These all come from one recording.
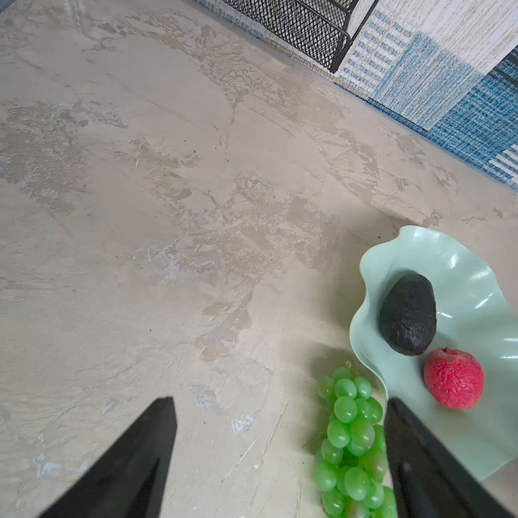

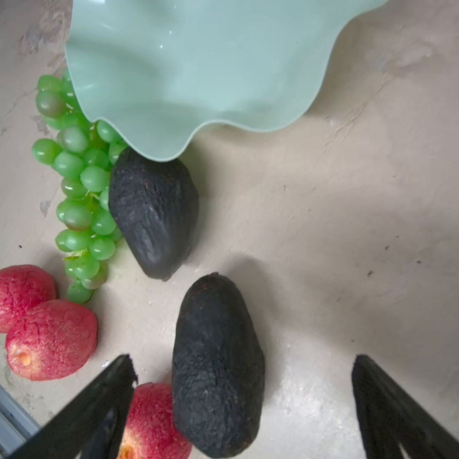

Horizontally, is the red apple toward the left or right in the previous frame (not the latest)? Right.
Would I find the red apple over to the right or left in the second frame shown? Left.
